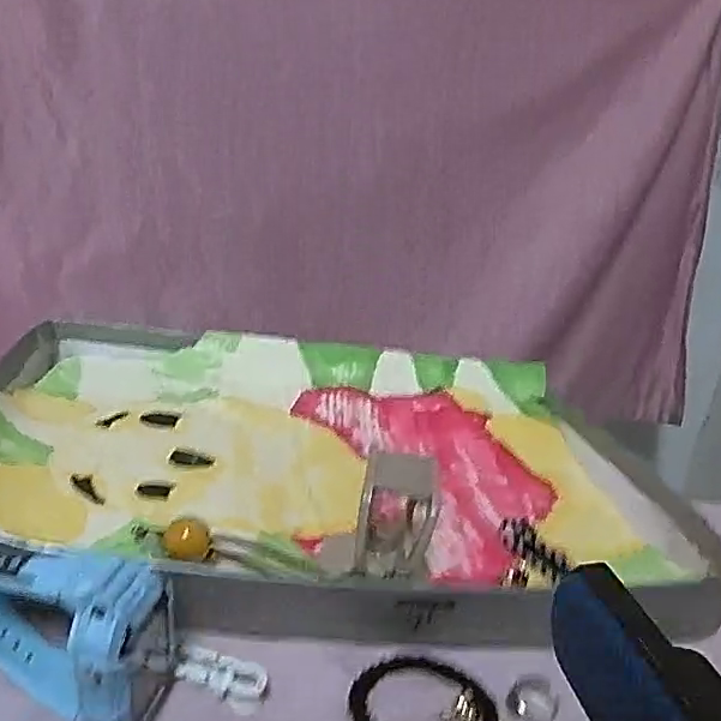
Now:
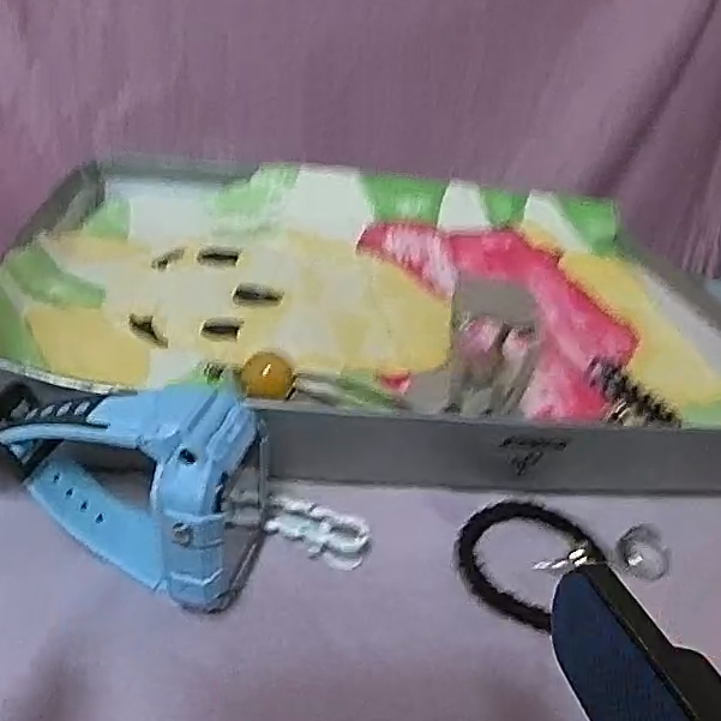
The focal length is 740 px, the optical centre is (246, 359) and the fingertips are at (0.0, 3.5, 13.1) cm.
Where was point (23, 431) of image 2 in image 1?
out of view
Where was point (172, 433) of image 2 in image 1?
[87, 591]
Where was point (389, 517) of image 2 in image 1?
[288, 667]
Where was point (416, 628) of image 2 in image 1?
out of view
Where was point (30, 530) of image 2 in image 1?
out of view
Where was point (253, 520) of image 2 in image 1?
[163, 666]
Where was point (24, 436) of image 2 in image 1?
out of view
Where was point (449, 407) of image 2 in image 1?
[353, 571]
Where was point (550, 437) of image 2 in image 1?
[440, 599]
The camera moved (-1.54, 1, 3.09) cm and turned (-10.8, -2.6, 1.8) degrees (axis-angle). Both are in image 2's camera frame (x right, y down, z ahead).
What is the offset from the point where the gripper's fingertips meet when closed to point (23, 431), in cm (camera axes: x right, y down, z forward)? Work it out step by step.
Match in image 1: out of view, so can't triangulate
Depth by eye ≈ 18.3 cm
Right of the camera ≈ -5.7 cm
Down from the camera ≈ 1.8 cm
From the fingertips = (right, down, depth) − fingertips = (-5.7, 1.8, 18.3) − (0.0, 3.5, 13.1) = (-5.7, -1.7, 5.2) cm
Between the fingers? no
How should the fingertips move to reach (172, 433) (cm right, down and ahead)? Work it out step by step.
Match in image 1: (87, 591)
Lens distortion: too large to triangulate
Depth by eye ≈ 16.7 cm
Right of the camera = (x − centre x) × depth / focal length = (172 − 246) × 16.7 / 740 = -1.7 cm
Down from the camera = (y − centre y) × depth / focal length = (433 − 359) × 16.7 / 740 = 1.7 cm
From the fingertips = (right, down, depth) − fingertips = (-1.7, 1.7, 16.7) − (0.0, 3.5, 13.1) = (-1.7, -1.8, 3.6) cm
Between the fingers? no
